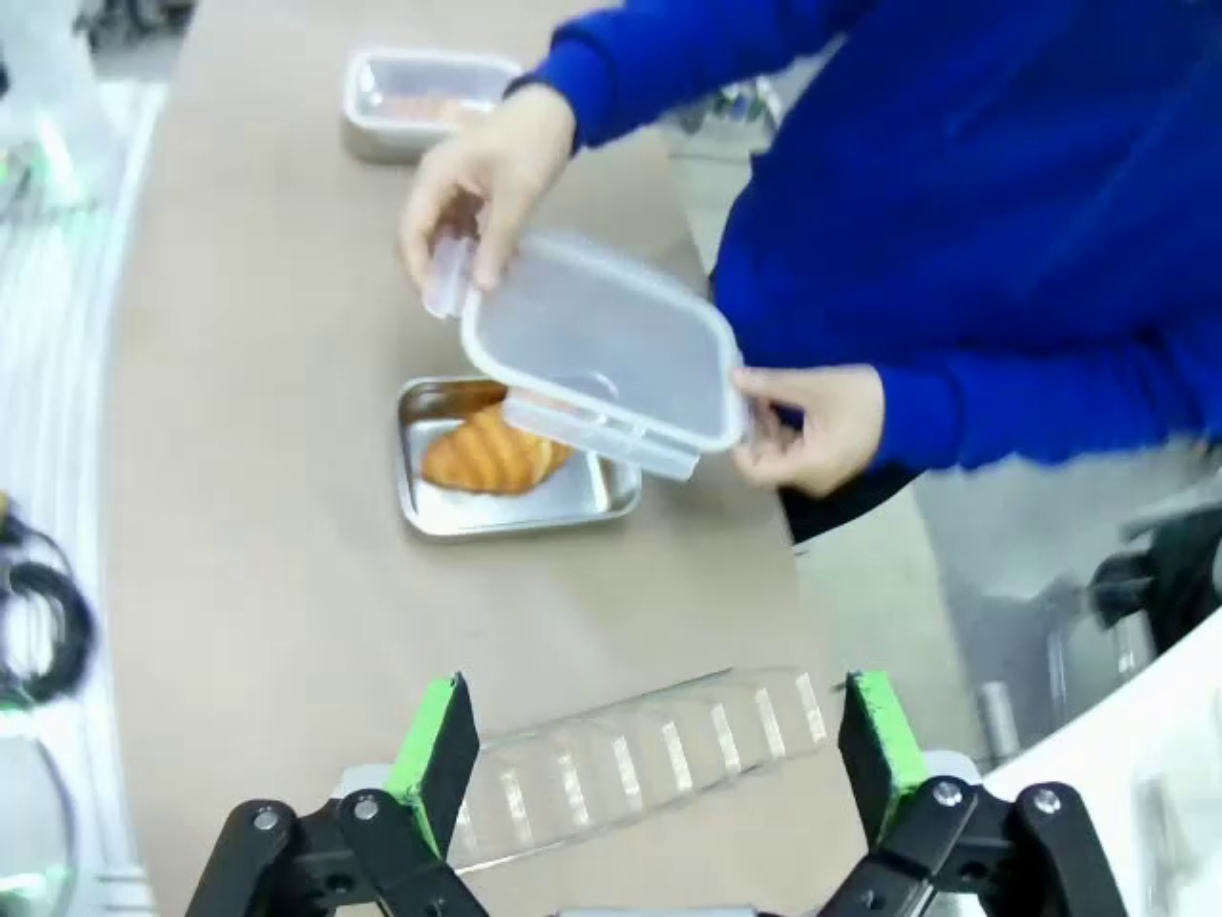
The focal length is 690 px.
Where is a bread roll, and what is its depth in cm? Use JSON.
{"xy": [487, 457], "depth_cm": 53.1}
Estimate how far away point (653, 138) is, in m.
0.79
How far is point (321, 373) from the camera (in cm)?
54.7
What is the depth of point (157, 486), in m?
0.47
